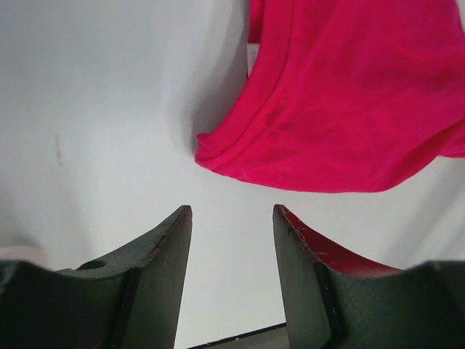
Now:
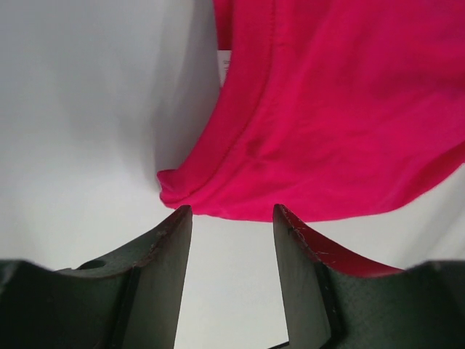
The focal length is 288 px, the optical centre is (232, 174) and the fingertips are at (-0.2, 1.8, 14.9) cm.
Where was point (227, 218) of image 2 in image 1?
[244, 181]
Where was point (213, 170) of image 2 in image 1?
[238, 134]
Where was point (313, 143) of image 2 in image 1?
[315, 121]
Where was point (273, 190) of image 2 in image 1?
[284, 157]
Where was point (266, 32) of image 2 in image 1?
[286, 30]
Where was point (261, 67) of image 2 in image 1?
[280, 57]
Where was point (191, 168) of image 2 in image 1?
[221, 133]
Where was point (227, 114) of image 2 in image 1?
[251, 92]
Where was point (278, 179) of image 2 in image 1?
[288, 147]
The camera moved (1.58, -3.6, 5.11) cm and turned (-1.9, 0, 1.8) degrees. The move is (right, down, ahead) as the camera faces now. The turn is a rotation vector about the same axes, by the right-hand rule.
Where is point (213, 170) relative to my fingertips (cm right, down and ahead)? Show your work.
Match in image 1: (238, 134)
Lens distortion: small
Without the rotation = (238, 134) rotated by (1.9, 0, -1.8) degrees = (237, 124)
Disparity in y = 124 - 170 = -46 px
Pixels from centre = 124 - 174 = -50 px
Depth = (focal length * move down - pixels from centre * move ahead) / disparity = (288 * (-3.6) - (-50) * 5.11) / (-46) = (-1036.8 - (-255.5)) / (-46) = -781.3 / (-46) = 17.0 cm
Right of the camera = (x - centre x) * depth / focal length = (213 - 232) * 17.0 / 288 = -1.1 cm
Down from the camera = (y - centre y) * depth / focal length = (170 - 174) * 17.0 / 288 = -0.2 cm
From the fingertips = (right, down, depth) - fingertips = (-1.1, -0.2, 17.0) - (-0.2, 1.8, 14.9) = (-0.9, -2.0, 2.1) cm
Would the fingertips close on that exact spot? no
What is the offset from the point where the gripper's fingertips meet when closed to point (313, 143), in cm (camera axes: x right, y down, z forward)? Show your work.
Match in image 1: (315, 121)
Lens distortion: small
Without the rotation = (315, 121) rotated by (1.9, 0, -1.8) degrees = (314, 108)
Disparity in y = 108 - 143 = -35 px
Pixels from centre = 108 - 174 = -66 px
Depth = (focal length * move down - pixels from centre * move ahead) / disparity = (288 * (-3.6) - (-66) * 5.11) / (-35) = (-1036.8 - (-337.26)) / (-35) = -699.54 / (-35) = 20.0 cm
Right of the camera = (x - centre x) * depth / focal length = (313 - 232) * 20.0 / 288 = 5.6 cm
Down from the camera = (y - centre y) * depth / focal length = (143 - 174) * 20.0 / 288 = -2.2 cm
From the fingertips = (right, down, depth) - fingertips = (5.6, -2.2, 20.0) - (-0.2, 1.8, 14.9) = (5.8, -4.0, 5.1) cm
Would the fingertips close on that exact spot? no
